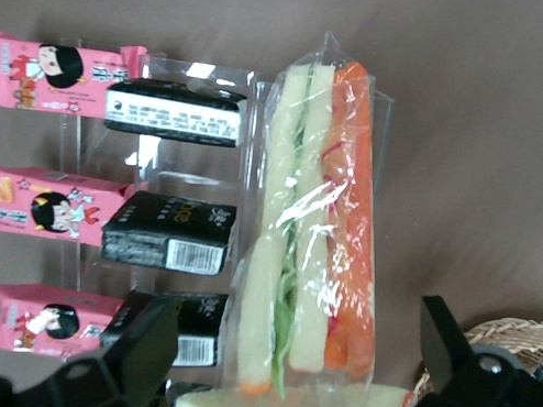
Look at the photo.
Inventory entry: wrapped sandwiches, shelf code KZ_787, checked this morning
What forward distance along the tool axis separates the fingertips from the spot located at x=312, y=232? -> 0.7 in
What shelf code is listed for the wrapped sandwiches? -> The shelf code listed is KZ_787.
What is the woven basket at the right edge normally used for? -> Holding or carrying things
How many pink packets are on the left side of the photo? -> There are three pink packets.
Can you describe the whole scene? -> A clear-wrapped sandwich with white bread, a green filling and an orange layer lies on a brownish-grey surface. To its left, pink packets with a cartoon girl and black packages with white labels sit in a clear plastic holder. Black gripper fingers show at the bottom, and part of a woven basket is at the right edge.
